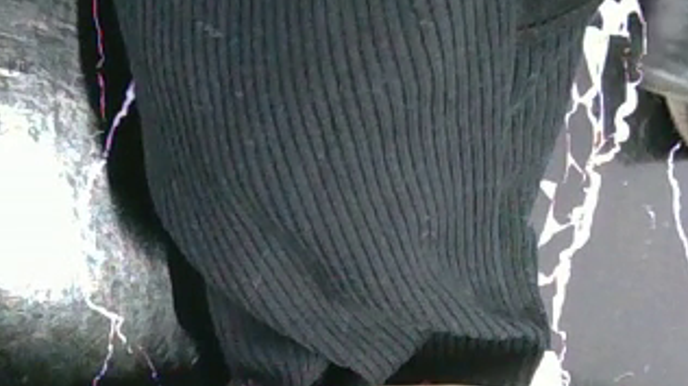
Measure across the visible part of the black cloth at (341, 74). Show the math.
True span ≈ 6.4 cm
Edges: (142, 111), (583, 30)
Apparent span = sqrt((583 - 142)^2 + (111 - 30)^2) = 448 px
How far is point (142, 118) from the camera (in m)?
0.13
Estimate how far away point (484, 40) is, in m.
0.11
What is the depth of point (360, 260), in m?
0.12
